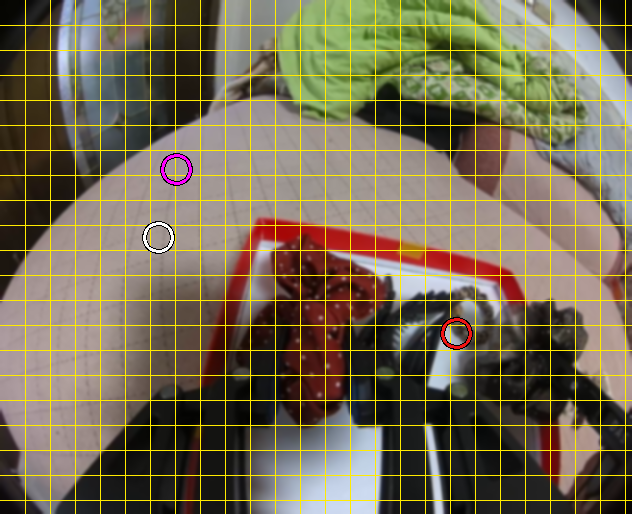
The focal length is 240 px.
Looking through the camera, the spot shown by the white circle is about 18.4 cm away.
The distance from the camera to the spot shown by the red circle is 16.7 cm.
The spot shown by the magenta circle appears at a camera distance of 26.1 cm.
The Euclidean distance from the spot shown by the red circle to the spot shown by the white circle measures 26.7 cm.
